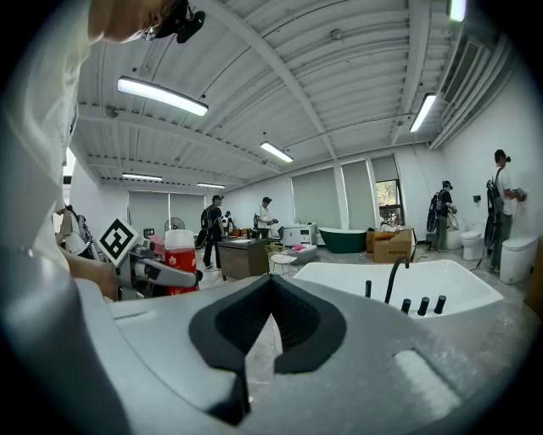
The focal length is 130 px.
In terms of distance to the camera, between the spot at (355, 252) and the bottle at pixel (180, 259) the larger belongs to the spot at (355, 252).
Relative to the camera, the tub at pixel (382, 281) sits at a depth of 0.83 m.
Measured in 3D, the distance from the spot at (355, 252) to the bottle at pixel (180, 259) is 3.51 m.
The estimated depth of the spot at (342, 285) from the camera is 1.03 m.
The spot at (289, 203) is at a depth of 4.32 m.
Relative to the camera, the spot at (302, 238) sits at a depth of 3.59 m.
